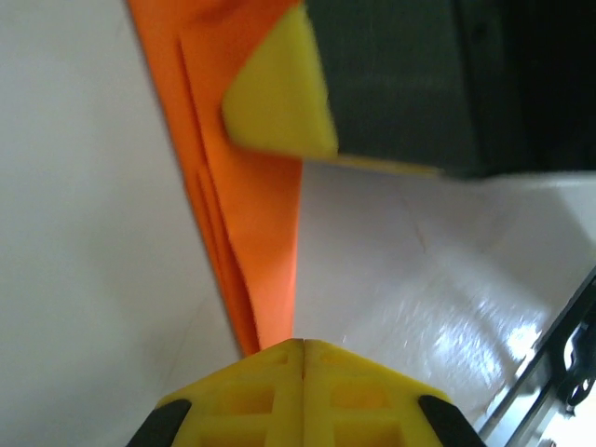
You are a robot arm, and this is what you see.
Input: Estimate the real-world distance between point (31,20) and point (252,413). I need it in m. Reply in plain English.
Output: They're about 0.104 m apart.
Input: what is distance of point (407,67) to the camera
I need it in m. Reply in plain English.
Output: Close to 0.079 m.
Input: Note to self: check how much farther point (435,247) is from the camera than point (31,20). I need it in m. Reply in plain English.
Output: 0.090 m behind.
Input: Quick one: point (252,413) or point (171,258), which is farther out from the camera? Reply in plain English.
Output: Farther: point (171,258)
Input: Depth reading at point (269,290) (m)? Reply in plain English.
Output: Estimated at 0.125 m.
Input: In three-dimensional space, how far apart are point (407,67) and point (435,247) (m)? Reply in plain English.
Output: approx 0.116 m
Input: Determine the distance from point (171,258) to point (434,235). I need it in m. Reply in plain English.
Output: About 0.124 m, straight-line.
Input: How much distance separates the camera from point (434,235) (m)? Reply in plain English.
Output: I'd estimate 0.177 m.
